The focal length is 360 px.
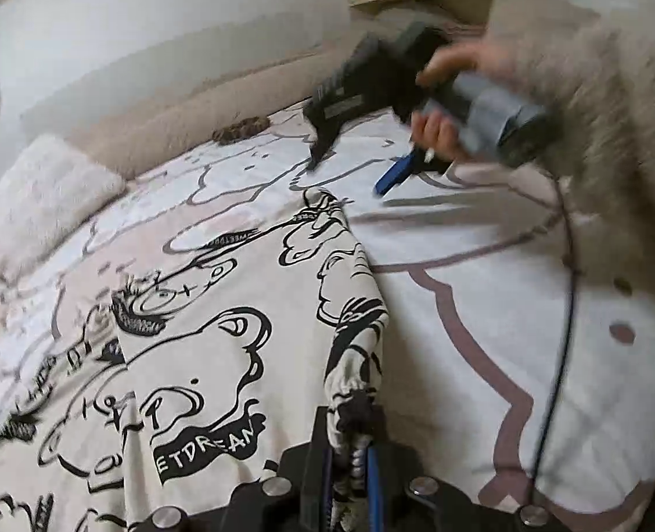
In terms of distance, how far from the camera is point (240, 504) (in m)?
0.063

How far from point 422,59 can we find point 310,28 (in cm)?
140.7

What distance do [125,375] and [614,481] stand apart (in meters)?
0.335

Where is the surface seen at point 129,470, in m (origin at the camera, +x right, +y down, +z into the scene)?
(-0.127, 0.120, 0.169)

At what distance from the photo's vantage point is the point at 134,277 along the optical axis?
396 mm

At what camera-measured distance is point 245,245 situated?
0.374 m

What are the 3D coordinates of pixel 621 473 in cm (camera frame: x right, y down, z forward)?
(14.1, 9.2, 10.3)

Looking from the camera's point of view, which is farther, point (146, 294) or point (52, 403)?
point (146, 294)

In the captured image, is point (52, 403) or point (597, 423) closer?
point (597, 423)

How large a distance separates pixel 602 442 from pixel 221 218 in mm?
466

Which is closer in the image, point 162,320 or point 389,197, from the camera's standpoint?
point 162,320

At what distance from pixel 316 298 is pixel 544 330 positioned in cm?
16.2

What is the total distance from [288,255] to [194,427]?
0.184 m

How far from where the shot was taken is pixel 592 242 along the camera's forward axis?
24.1 centimetres

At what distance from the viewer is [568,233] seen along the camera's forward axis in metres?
0.256

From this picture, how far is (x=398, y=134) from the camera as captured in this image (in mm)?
578

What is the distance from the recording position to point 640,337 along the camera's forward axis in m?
0.158

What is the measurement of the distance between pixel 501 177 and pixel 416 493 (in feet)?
1.273

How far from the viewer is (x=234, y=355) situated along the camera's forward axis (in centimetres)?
23.7

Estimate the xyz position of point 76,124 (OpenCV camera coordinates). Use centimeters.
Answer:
(-87.1, -53.8, 95.1)

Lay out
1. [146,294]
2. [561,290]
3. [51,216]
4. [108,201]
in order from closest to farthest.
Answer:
1. [561,290]
2. [146,294]
3. [51,216]
4. [108,201]

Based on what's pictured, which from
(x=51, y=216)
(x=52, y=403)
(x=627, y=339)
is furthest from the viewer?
(x=51, y=216)

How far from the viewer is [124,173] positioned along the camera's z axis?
85.2cm
